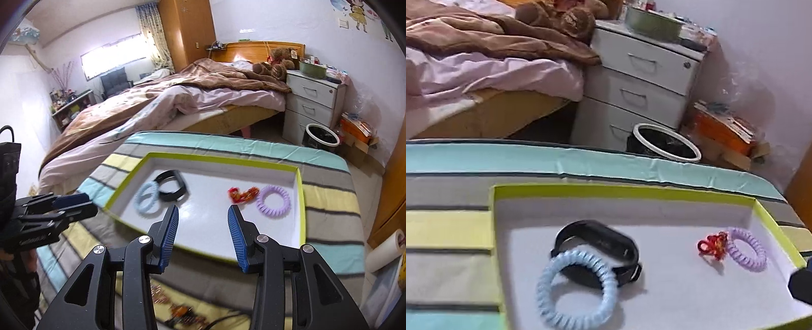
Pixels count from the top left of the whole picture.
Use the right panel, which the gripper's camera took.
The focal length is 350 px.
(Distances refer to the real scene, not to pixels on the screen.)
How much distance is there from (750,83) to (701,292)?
1482 mm

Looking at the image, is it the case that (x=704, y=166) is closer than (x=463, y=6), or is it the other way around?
(x=704, y=166)

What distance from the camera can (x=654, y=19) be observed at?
114.1 cm

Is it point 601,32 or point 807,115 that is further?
point 807,115

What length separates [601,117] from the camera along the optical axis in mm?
1343

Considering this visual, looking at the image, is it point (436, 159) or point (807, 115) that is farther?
point (807, 115)

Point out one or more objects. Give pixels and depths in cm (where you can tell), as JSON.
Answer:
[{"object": "light blue coil band", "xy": [575, 291]}, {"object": "purple coil band", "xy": [747, 248]}, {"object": "red-and-gold charm", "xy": [711, 246], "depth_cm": 28.7}, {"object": "black wristband", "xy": [598, 250]}]

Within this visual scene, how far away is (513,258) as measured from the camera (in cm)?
23.4

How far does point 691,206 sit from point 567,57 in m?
0.94

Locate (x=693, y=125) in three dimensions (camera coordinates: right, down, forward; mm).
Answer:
(355, -180, 1428)

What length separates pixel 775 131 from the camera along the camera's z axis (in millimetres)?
1556

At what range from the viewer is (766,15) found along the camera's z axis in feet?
4.54

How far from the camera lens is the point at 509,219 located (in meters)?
0.27

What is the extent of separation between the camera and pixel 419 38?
0.73 meters

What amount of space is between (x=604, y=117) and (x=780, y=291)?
1108mm

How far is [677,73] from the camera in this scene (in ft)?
3.85

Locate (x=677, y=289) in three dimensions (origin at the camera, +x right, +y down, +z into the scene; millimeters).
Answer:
(55, 93, 251)

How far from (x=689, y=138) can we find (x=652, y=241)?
1.15 m
